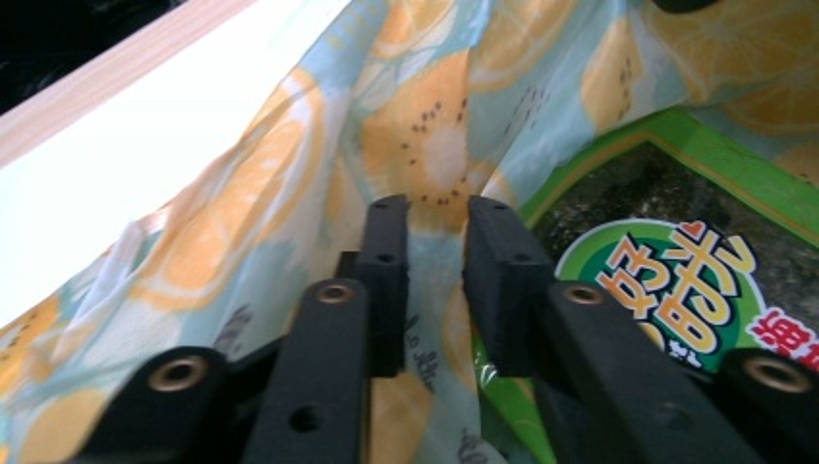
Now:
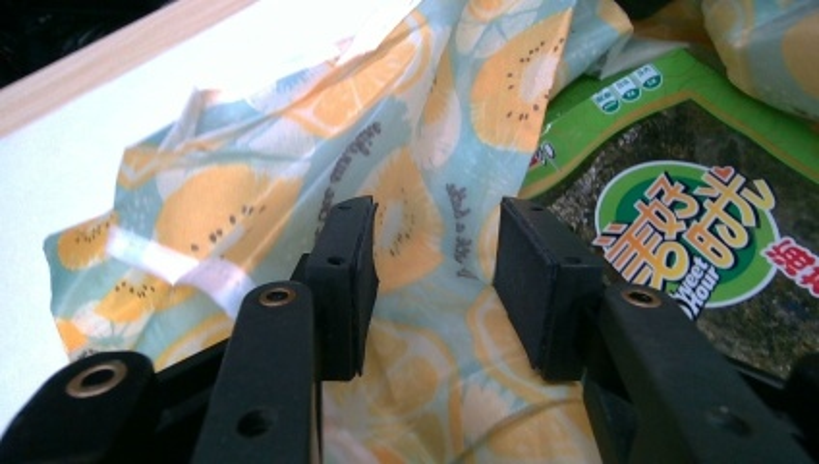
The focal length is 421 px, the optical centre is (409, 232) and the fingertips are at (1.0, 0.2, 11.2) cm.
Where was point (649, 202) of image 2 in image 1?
[613, 272]
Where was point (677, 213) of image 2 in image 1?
[645, 285]
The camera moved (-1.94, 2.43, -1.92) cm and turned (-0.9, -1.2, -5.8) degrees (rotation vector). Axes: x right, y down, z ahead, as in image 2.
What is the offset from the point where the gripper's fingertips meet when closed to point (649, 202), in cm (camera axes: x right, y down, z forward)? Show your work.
Match in image 1: (613, 272)
Lens distortion: small
Without the rotation = (613, 272) rotated by (0.9, 1.2, 5.8) degrees = (619, 287)
Parallax in y = 287 - 202 = 85 px
Pixels from centre = 287 - 232 = 55 px
Depth = (focal length * move down - pixels from centre * move ahead) / parallax = (421 * 2.43 - 55 * (-1.92)) / 85 = (1023.03 - (-105.6)) / 85 = 1128.63 / 85 = 13.3 cm
Right of the camera = (x - centre x) * depth / focal length = (649 - 409) * 13.3 / 421 = 7.6 cm
Down from the camera = (y - centre y) * depth / focal length = (202 - 232) * 13.3 / 421 = -0.9 cm
From the fingertips = (right, down, depth) - fingertips = (7.6, -0.9, 13.3) - (1.0, 0.2, 11.2) = (6.6, -1.1, 2.1) cm
If I closed now, would that point be between the fingertips? no
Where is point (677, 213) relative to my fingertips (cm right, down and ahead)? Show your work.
Match in image 1: (645, 285)
Lens distortion: small
Without the rotation = (645, 285) rotated by (0.9, 1.2, 5.8) degrees = (650, 303)
Parallax in y = 303 - 213 = 90 px
Pixels from centre = 303 - 232 = 71 px
Depth = (focal length * move down - pixels from centre * move ahead) / parallax = (421 * 2.43 - 71 * (-1.92)) / 90 = (1023.03 - (-136.32)) / 90 = 1159.35 / 90 = 12.9 cm
Right of the camera = (x - centre x) * depth / focal length = (677 - 409) * 12.9 / 421 = 8.2 cm
Down from the camera = (y - centre y) * depth / focal length = (213 - 232) * 12.9 / 421 = -0.6 cm
From the fingertips = (right, down, depth) - fingertips = (8.2, -0.6, 12.9) - (1.0, 0.2, 11.2) = (7.2, -0.8, 1.7) cm
If I closed now, would that point be between the fingertips? no
